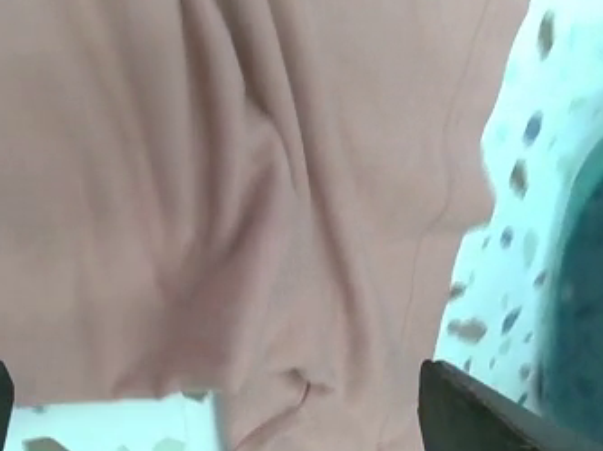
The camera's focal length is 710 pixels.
[INFO] sideways move to the pink cloth at (107, 109): 39 mm to the left
[INFO] the pink cloth at (107, 109) forward distance from tips along the gripper's pointing direction: 116 mm
